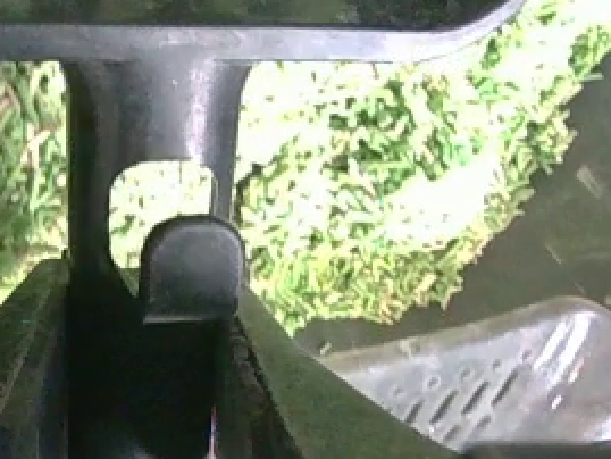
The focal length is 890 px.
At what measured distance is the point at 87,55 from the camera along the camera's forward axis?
3.98 inches

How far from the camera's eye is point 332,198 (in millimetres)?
203

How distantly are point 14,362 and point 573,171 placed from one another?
0.203 m

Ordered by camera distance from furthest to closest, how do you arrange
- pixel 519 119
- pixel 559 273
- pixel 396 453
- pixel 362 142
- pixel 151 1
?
pixel 559 273
pixel 519 119
pixel 362 142
pixel 151 1
pixel 396 453

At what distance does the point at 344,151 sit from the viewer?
20.3 centimetres

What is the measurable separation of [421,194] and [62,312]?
10.3 centimetres

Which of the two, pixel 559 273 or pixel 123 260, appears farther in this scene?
pixel 559 273

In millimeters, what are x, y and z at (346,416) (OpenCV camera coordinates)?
(4, 18, 87)

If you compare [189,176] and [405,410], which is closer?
[189,176]

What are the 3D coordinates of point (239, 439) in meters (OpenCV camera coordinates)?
(-0.006, 0.019, 0.083)

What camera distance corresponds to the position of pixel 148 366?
0.117 meters

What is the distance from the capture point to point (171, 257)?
0.113 metres

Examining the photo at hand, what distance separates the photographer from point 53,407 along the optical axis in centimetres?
10.9

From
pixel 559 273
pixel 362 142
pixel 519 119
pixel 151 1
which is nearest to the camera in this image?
pixel 151 1

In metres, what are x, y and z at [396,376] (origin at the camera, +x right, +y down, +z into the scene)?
(0.019, 0.031, 0.200)

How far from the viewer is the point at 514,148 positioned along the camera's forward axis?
0.261 metres

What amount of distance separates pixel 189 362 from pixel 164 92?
0.036 meters

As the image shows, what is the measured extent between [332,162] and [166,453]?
99 mm

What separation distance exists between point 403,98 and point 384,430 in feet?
0.426

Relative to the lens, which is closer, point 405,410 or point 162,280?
point 162,280

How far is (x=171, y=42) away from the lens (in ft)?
0.338

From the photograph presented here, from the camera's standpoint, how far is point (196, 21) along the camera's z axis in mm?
104

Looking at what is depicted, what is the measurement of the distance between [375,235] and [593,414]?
82mm
